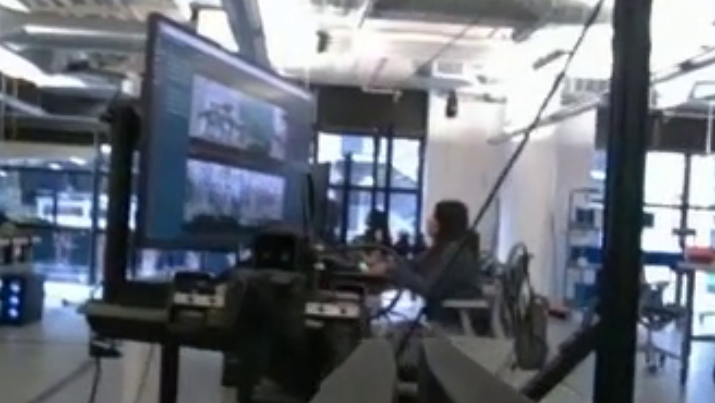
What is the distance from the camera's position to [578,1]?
13.630ft

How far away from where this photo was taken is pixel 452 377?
0.089 m

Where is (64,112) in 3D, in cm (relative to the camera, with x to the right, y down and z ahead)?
(-222.2, -67.2, 533.5)

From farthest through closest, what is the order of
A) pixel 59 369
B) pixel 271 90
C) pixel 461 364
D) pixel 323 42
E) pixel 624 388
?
pixel 323 42 > pixel 59 369 > pixel 271 90 > pixel 624 388 > pixel 461 364

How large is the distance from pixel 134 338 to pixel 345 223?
3873mm

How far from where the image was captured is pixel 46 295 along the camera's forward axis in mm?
5294

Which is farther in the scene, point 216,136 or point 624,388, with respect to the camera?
point 216,136

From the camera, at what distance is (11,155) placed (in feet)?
17.147

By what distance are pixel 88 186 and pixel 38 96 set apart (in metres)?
0.769

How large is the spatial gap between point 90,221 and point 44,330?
884 millimetres

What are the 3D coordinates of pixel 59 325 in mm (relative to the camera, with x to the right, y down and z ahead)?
(-2293, 955, 5309)

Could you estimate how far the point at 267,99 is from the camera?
1.609 metres

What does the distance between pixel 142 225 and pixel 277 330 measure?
63.9cm

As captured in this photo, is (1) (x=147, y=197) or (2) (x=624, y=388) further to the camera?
(1) (x=147, y=197)

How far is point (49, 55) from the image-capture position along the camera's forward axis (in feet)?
17.502

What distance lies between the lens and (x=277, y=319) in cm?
61.8

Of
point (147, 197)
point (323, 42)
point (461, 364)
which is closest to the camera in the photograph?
point (461, 364)

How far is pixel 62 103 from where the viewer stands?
5.353 m

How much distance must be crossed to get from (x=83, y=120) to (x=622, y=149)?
16.975 ft

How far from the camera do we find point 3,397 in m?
3.688

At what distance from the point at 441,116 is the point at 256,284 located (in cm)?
485.3

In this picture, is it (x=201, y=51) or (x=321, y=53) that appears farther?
(x=321, y=53)

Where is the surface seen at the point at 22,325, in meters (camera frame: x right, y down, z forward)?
(-2.588, 0.959, 5.318)
